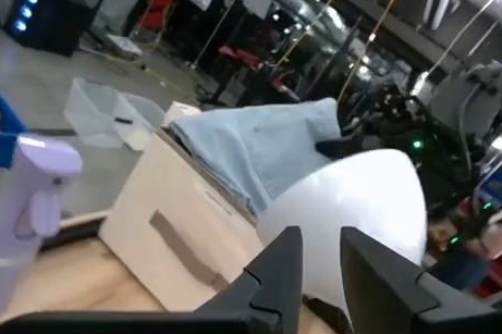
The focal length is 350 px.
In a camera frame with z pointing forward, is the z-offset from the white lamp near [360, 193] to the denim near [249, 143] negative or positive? positive
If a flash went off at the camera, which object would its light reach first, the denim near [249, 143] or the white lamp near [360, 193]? the white lamp
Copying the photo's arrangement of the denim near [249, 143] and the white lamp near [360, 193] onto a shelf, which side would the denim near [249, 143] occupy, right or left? left
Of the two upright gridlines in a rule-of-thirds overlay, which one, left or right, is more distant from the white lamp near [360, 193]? left
